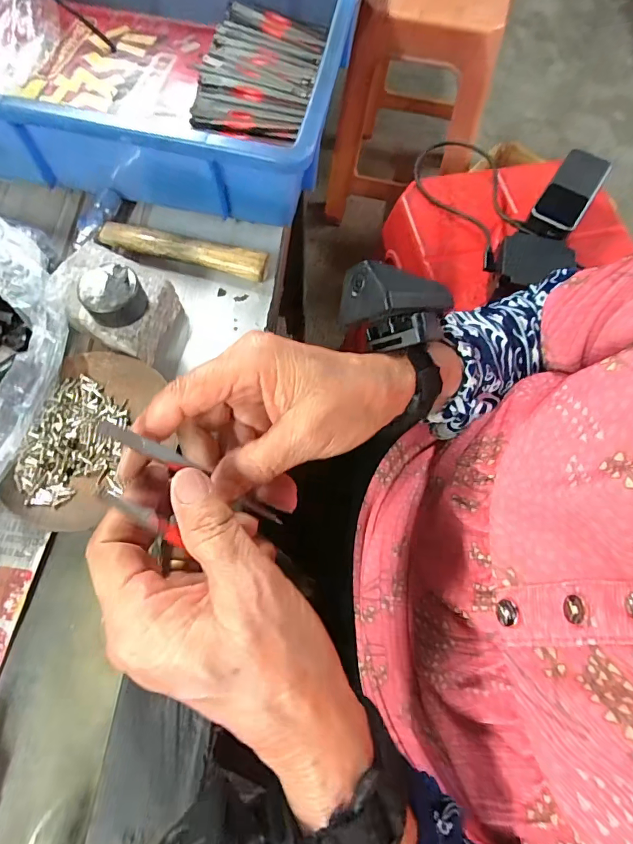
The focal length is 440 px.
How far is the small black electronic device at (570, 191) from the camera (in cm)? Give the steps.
Edge pixels: (594, 154), (548, 227)
Real size ≈ 10.1 cm
Apparent size = √((594 − 548)² + (227 − 154)²) = 86 px
Depth = focal length × real size ÷ apparent size = 440 × 10.1 ÷ 86 = 51.7 cm
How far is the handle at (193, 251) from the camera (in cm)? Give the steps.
Edge pixels: (100, 229), (266, 269)
Real size ≈ 13.4 cm
Apparent size = √((266 − 100)² + (269 − 229)²) = 171 px
Depth = focal length × real size ÷ apparent size = 440 × 13.4 ÷ 171 = 34.5 cm
